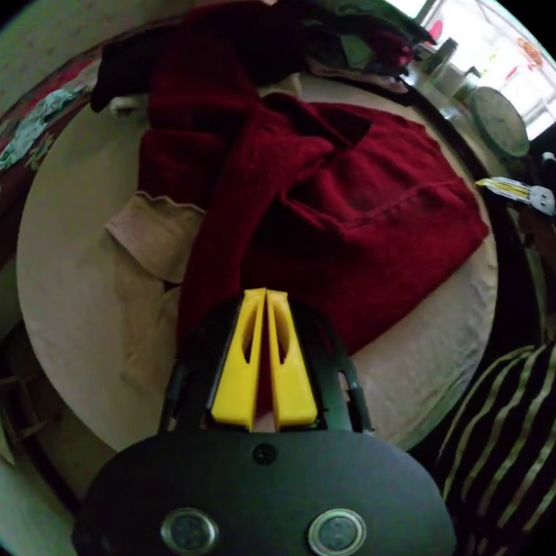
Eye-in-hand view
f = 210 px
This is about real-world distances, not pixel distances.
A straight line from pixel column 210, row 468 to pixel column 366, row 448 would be 43 mm long.
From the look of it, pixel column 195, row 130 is 220 mm from the camera.
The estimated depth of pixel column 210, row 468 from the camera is 37 mm.
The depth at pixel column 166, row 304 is 197 mm.
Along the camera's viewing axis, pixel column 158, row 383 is 179 mm out.
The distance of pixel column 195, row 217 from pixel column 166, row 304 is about 104 mm.
